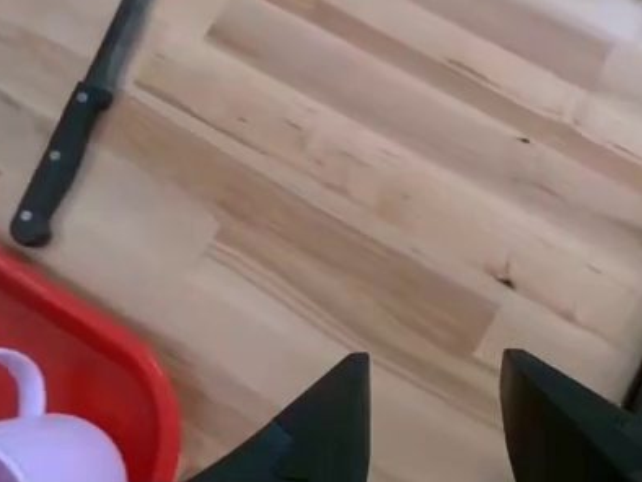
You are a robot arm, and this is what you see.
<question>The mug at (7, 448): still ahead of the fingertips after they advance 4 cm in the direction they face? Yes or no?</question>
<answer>Yes.</answer>
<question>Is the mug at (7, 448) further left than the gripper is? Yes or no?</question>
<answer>Yes.</answer>
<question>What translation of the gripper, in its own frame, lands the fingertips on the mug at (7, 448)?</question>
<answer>Left by 16.6 cm, down by 8.4 cm, forward by 8.3 cm.</answer>
